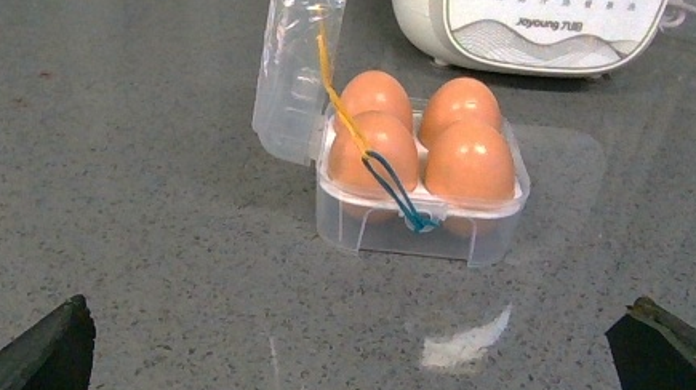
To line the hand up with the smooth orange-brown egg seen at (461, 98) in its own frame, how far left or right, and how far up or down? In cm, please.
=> right: 7.7 and down: 5.5
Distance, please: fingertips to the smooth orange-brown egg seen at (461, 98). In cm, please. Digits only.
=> 24.8
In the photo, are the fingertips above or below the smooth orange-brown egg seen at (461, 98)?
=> below
